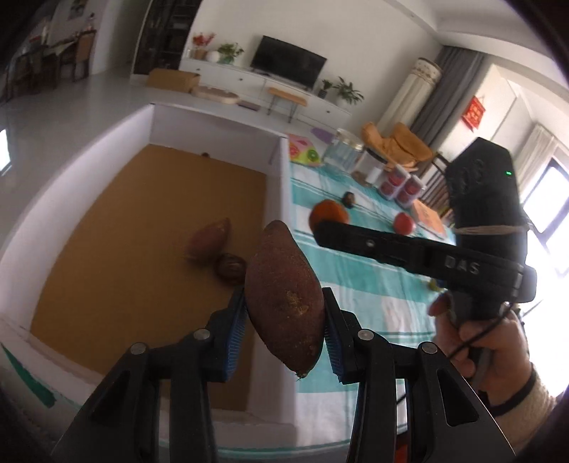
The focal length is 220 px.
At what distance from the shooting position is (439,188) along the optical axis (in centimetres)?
199.1

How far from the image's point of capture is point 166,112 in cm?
35.7

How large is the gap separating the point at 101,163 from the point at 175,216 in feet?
0.51

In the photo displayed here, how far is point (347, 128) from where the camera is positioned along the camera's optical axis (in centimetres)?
273.3

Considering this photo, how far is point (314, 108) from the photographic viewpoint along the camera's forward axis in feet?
8.03

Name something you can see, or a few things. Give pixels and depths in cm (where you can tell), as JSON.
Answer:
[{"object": "brown sweet potato", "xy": [284, 295], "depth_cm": 9.5}, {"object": "white box", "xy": [277, 170]}, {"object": "dark round fruit", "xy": [230, 270], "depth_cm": 26.6}, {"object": "red apple", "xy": [404, 223], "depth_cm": 53.7}]

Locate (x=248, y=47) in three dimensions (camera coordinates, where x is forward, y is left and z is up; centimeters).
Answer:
(199.8, 42.3, 237.3)

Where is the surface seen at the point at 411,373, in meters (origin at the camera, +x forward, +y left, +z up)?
(0.062, -0.050, -0.054)

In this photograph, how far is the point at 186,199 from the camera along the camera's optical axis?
1.113ft

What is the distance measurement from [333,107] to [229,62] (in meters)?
1.48

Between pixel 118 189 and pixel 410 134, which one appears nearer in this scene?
pixel 118 189

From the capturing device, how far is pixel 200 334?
76mm

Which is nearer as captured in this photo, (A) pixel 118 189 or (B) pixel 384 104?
(A) pixel 118 189

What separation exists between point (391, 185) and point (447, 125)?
232.4cm

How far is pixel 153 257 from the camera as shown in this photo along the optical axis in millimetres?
253

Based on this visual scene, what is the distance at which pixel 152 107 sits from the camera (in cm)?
33.4

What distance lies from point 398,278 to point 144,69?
352.5 centimetres

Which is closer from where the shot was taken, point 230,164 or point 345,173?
point 230,164
